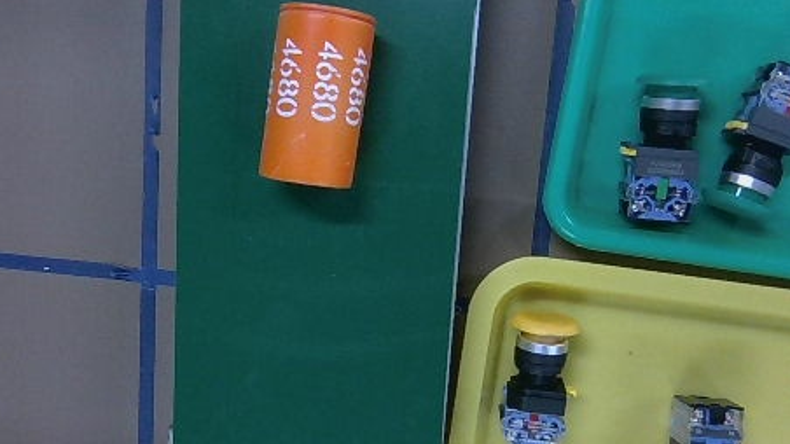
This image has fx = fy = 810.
grip width for the plain orange cylinder @ [322, 44] = 0.045 m
